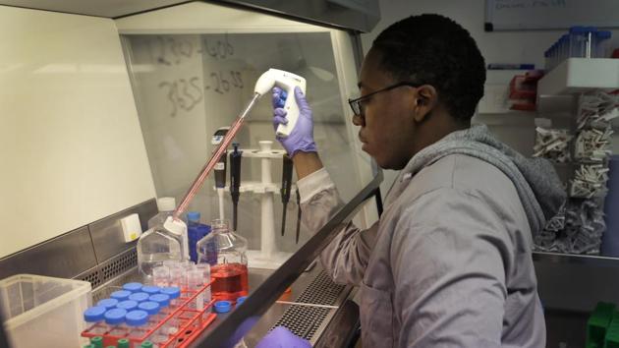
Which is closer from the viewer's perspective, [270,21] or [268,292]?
[268,292]

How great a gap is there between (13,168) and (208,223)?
0.49 meters

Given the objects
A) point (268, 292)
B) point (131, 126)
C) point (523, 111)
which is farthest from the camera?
point (523, 111)

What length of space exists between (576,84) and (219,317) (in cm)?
155

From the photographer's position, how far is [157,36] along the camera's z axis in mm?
1368

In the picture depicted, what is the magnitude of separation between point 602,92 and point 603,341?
0.93 meters

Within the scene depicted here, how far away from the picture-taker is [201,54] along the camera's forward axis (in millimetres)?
1440

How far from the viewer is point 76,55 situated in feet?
3.87

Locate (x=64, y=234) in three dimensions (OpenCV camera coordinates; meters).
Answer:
(-0.52, 0.13, 1.09)

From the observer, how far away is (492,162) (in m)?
0.96

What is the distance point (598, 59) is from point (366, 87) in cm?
112

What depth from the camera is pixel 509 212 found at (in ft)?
2.84

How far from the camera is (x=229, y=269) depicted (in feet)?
3.58

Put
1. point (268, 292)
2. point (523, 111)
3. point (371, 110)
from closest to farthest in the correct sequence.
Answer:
1. point (268, 292)
2. point (371, 110)
3. point (523, 111)

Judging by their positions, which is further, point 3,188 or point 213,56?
point 213,56

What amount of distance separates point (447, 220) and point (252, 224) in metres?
0.72

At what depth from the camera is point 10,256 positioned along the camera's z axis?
965mm

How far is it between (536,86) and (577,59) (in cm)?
42

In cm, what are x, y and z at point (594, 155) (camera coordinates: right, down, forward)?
(108, -7, 192)

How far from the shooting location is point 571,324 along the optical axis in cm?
239

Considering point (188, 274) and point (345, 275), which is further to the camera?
point (345, 275)

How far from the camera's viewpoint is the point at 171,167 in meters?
1.41

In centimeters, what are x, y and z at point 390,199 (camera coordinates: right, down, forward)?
(18, 6, 113)
